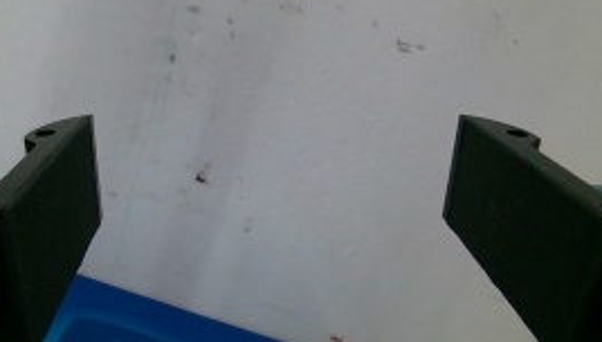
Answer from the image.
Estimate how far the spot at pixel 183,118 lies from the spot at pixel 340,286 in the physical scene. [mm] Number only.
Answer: 145
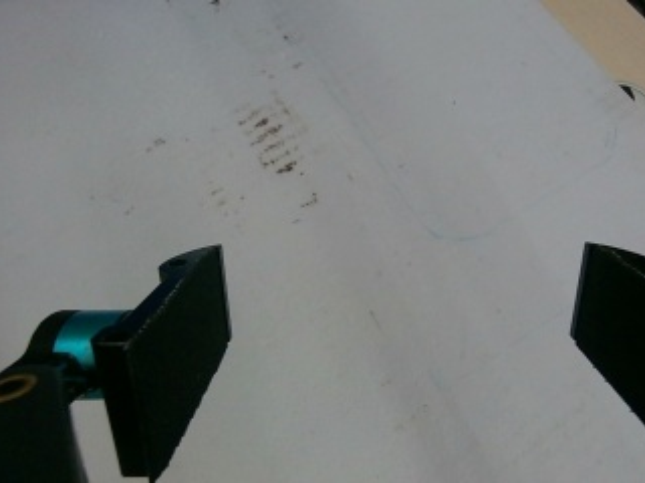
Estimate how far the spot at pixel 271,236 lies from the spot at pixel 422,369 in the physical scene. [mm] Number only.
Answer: 137
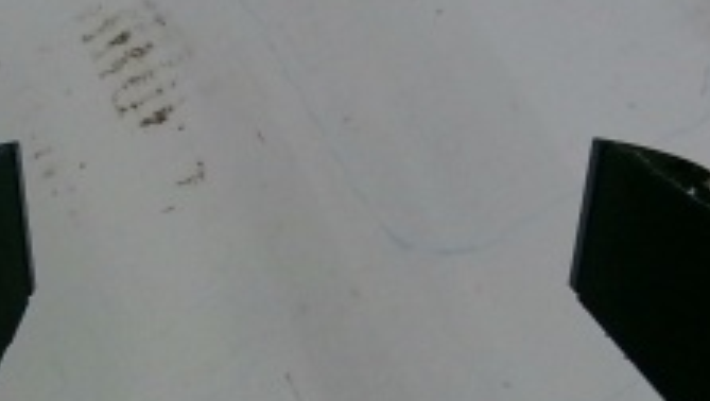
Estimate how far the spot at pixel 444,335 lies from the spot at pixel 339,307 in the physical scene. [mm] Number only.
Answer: 43
